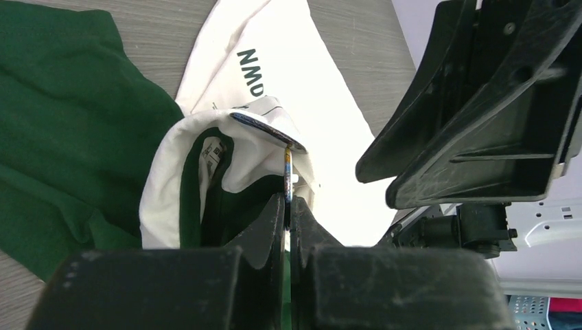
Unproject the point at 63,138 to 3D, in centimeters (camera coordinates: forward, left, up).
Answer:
(22.4, 17.4, 2.1)

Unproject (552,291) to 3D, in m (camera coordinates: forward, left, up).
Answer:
(0.671, -0.597, -0.286)

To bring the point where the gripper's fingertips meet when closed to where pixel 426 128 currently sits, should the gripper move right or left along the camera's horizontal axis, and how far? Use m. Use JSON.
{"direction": "right", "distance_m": 0.086}

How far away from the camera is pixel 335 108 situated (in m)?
0.476

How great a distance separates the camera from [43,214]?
0.658 feet

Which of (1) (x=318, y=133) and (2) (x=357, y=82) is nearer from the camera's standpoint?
(1) (x=318, y=133)

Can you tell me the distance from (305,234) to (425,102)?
12.5 centimetres

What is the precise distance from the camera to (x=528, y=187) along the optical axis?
0.504ft

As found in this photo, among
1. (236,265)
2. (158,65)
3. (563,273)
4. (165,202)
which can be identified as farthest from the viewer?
(563,273)

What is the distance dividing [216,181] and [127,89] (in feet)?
0.446

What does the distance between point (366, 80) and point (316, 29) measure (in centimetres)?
14.2

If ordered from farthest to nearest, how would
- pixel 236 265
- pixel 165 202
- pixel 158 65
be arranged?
1. pixel 158 65
2. pixel 165 202
3. pixel 236 265

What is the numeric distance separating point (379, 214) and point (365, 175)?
0.328 metres

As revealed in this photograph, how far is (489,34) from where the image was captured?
0.536 feet

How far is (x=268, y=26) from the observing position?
410mm

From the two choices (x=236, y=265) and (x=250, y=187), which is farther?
(x=250, y=187)

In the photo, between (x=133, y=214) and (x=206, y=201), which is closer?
(x=206, y=201)

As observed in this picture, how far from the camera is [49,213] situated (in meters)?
0.202

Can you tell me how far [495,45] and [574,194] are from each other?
2.271 feet

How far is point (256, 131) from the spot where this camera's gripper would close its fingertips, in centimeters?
4.1

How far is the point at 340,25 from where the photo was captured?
55.7cm

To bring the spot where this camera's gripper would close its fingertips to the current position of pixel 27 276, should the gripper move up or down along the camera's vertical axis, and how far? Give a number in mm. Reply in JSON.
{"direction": "down", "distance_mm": 55}

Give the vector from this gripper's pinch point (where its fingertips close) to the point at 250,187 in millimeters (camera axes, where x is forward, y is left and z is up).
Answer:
(30, 21, 5)

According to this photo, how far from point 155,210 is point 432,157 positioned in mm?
157

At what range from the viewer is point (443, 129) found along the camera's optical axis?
5.68 inches

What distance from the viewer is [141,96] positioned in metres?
0.257

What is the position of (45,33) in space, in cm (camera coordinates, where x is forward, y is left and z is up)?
(23.0, 19.3, 10.4)
